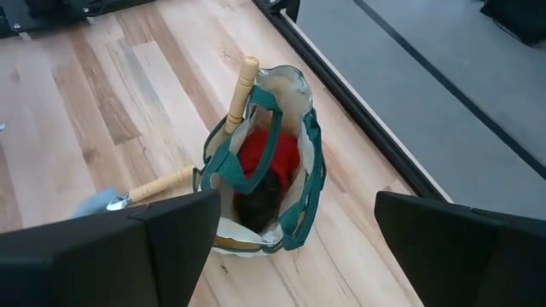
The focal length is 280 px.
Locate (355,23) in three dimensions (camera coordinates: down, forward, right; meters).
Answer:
(-0.950, 2.007, 0.596)

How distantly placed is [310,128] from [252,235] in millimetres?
123

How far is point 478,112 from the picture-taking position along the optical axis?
1756mm

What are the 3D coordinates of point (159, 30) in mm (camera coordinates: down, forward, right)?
(-236, 525, -216)

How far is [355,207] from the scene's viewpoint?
0.392 metres

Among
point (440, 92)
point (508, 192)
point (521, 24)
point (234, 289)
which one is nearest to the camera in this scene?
point (234, 289)

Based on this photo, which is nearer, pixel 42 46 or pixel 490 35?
pixel 42 46

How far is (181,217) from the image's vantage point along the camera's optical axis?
81mm

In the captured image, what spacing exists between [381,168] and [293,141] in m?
0.170

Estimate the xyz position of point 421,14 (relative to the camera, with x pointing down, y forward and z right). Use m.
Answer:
(-1.098, 2.156, 1.162)

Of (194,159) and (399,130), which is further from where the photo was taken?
(399,130)

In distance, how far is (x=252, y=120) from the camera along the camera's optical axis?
0.310 m

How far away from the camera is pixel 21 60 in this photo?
46.0 cm

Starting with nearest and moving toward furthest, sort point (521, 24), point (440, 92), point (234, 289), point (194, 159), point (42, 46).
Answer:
point (234, 289), point (194, 159), point (42, 46), point (440, 92), point (521, 24)

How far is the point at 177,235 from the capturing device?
7.9 cm

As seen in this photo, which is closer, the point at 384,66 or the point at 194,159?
the point at 194,159

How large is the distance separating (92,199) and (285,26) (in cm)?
45.1

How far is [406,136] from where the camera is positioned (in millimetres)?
1615

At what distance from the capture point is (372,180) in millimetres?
412

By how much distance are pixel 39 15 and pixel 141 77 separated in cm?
20.9

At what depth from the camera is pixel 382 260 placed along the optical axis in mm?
363

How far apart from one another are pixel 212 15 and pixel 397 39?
1835 millimetres

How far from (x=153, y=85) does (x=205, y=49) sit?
0.120 meters
